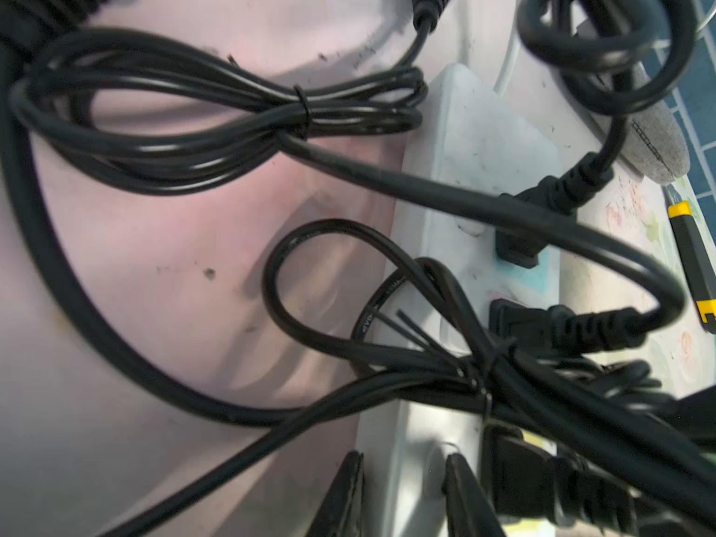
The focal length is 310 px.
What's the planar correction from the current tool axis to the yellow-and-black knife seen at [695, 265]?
Right 31.3cm; down 4.8cm

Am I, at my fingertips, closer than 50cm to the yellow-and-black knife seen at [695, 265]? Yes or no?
Yes

